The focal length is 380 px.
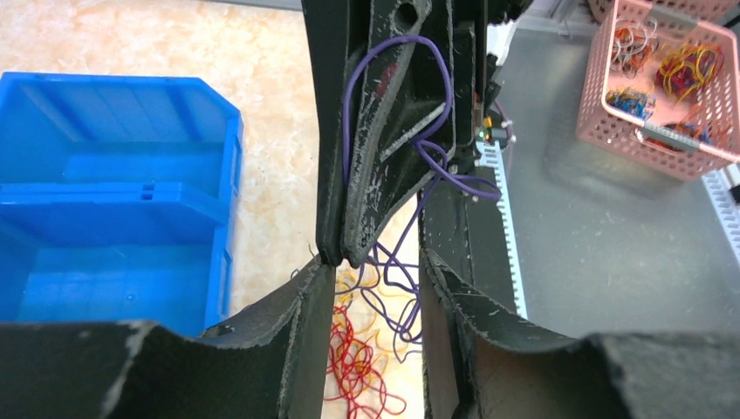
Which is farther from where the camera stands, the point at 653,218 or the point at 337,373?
the point at 653,218

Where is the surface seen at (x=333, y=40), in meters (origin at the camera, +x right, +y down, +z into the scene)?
(-0.014, -0.058, 0.128)

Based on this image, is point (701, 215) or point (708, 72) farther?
point (708, 72)

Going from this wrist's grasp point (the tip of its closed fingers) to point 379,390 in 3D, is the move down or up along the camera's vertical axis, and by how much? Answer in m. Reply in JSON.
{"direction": "down", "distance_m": 0.181}

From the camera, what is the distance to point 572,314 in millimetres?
482

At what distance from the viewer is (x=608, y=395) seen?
0.032 m

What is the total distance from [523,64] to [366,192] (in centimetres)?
67.2

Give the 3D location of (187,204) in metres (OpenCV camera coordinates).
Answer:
(-0.189, -0.005, 0.375)

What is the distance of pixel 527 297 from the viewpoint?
0.485 meters

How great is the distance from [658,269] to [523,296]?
21.6cm

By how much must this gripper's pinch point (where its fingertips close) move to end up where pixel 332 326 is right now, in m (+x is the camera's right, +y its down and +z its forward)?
(-0.050, 0.118, 0.290)

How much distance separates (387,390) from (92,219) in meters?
0.364

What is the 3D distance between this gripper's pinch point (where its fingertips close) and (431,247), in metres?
0.360

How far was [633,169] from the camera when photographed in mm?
603

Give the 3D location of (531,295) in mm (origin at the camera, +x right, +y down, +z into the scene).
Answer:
(201, 111, 486)

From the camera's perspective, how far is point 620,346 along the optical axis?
0.104 ft

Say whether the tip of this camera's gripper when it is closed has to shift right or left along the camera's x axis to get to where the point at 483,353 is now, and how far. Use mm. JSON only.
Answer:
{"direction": "right", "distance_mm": 16}

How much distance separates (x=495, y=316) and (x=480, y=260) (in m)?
0.432

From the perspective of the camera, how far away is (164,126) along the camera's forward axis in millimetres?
487

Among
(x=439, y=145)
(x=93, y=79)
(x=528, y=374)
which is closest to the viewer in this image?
(x=528, y=374)

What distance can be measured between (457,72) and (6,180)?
1.583ft

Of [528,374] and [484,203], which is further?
[484,203]

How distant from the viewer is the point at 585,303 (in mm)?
491

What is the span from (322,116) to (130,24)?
673mm

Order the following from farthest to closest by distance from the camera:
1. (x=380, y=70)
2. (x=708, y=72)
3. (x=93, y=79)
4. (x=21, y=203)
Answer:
1. (x=708, y=72)
2. (x=93, y=79)
3. (x=21, y=203)
4. (x=380, y=70)

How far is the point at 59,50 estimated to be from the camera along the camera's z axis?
0.569m

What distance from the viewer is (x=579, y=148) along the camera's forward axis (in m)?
0.609
